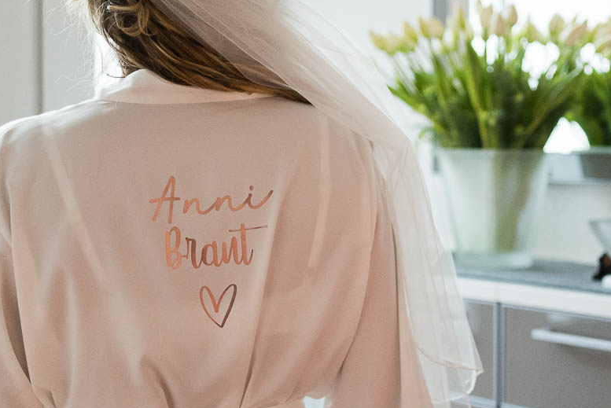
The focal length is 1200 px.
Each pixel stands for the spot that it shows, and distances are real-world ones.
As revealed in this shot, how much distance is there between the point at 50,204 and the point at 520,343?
101cm

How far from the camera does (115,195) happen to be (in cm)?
133

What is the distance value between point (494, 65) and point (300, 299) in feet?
3.66

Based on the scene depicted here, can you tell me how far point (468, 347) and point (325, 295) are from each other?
0.29 meters

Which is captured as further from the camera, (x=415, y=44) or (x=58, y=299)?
(x=415, y=44)

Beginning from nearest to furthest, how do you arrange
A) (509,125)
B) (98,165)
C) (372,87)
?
(98,165) < (372,87) < (509,125)

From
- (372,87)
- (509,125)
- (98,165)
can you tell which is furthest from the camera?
(509,125)

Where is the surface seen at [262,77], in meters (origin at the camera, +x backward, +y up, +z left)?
(-1.41, 0.15, 0.05)

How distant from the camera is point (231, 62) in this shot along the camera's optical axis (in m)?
1.40

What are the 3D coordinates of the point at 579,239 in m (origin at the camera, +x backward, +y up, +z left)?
(-2.50, -0.07, -0.58)

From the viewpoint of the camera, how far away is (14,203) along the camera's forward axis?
1336mm

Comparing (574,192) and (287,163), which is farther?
(574,192)

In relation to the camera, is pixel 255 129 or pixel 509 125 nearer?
pixel 255 129

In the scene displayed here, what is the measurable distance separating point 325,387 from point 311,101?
1.17 ft

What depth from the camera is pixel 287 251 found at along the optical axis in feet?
4.49

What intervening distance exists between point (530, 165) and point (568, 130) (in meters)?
0.17

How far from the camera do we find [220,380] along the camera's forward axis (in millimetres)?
1361

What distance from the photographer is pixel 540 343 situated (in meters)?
2.04

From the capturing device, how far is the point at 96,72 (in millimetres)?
1622

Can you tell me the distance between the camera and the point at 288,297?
1.38 m

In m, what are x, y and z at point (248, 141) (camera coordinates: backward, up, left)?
(-1.36, 0.07, 0.06)

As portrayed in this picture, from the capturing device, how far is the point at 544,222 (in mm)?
2573

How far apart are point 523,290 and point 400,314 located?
0.67 m
